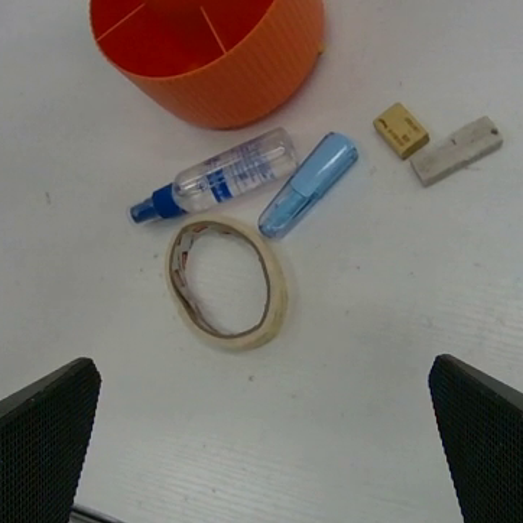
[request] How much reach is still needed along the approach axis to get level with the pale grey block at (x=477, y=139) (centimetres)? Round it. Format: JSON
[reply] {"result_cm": 21}
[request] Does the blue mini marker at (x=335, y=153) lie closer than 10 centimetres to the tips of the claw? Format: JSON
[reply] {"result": false}
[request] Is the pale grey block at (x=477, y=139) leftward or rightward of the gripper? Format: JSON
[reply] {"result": "right"}
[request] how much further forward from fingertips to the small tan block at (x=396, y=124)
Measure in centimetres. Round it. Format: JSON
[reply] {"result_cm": 24}
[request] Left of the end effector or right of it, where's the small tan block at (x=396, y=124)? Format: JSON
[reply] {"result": "right"}
